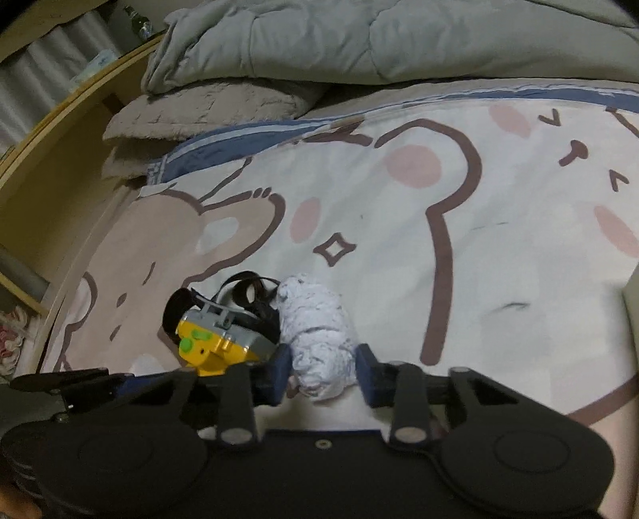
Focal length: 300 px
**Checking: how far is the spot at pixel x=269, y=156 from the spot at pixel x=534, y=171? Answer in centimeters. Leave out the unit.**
28.9

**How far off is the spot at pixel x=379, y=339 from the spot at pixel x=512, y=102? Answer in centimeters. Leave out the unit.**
24.3

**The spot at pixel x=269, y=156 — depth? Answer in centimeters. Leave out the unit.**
33.9

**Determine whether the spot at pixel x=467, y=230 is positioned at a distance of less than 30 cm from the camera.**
Yes.

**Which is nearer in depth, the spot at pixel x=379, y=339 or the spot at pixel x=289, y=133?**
spot at pixel x=379, y=339

